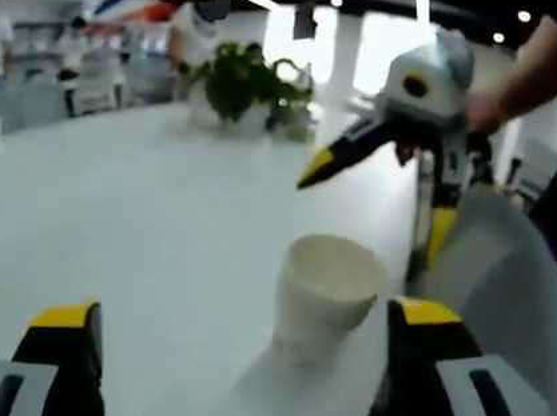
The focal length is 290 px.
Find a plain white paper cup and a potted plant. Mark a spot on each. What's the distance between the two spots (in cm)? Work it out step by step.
Plain white paper cup: at (331, 282), depth ≈ 19.0 cm
Potted plant: at (249, 96), depth ≈ 84.4 cm
Difference across the image ≈ 34.2 cm
Depth difference = 84.4 - 19.0 = 65.4 cm
Total distance = √(difference across the image² + depth difference²) = √(34.2² + 65.4²) = 73.8 cm
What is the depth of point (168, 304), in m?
0.268
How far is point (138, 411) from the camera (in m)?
0.156
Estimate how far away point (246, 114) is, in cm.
89.6
